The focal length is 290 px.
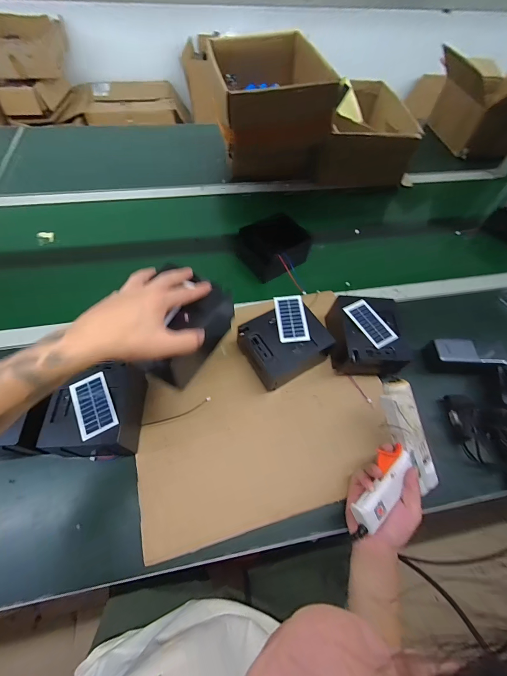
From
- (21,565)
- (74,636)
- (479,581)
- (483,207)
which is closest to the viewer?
(21,565)

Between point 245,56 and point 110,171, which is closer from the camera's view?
point 245,56

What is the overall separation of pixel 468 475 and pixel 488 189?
1.051 meters

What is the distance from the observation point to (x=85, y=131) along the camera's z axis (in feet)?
3.230

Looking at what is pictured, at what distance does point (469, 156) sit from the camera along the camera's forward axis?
102.9 centimetres

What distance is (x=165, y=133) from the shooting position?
104.8cm

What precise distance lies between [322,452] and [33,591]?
1.471 feet

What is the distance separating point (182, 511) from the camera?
43.7 centimetres

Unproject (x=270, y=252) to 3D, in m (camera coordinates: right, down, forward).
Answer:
(0.039, -0.198, 0.681)

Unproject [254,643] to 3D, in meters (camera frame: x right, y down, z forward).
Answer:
(0.001, 0.459, 0.439)

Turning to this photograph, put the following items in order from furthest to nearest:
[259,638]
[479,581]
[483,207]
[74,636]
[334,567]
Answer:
[483,207], [479,581], [74,636], [334,567], [259,638]

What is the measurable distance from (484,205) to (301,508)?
4.096 feet

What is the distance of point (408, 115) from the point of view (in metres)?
0.879

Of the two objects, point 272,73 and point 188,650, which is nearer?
point 188,650

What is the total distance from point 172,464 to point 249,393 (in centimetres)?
17.0

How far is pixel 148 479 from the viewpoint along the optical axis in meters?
0.455

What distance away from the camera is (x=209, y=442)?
490mm

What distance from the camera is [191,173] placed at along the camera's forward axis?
1.135 m

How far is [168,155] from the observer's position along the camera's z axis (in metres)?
1.095

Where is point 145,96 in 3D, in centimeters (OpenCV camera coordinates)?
(-64.0, -143.8, 174.3)

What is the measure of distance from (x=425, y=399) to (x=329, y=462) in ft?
0.759

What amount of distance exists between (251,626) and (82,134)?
137.4 centimetres
